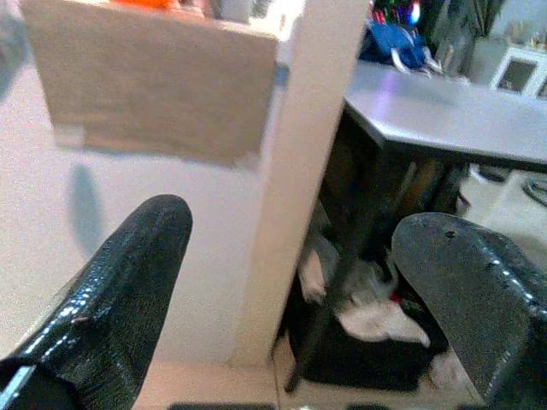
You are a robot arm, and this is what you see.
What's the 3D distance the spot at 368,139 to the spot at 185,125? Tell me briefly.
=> 27.9 centimeters
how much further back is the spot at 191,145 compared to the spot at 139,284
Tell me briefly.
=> Roughly 46.9 centimeters.
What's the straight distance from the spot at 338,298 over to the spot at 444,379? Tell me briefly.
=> Estimated: 52.4 centimeters.
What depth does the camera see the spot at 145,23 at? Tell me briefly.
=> It's 43.6 centimeters away.
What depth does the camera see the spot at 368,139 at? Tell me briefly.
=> Roughly 53.0 centimeters from the viewpoint.
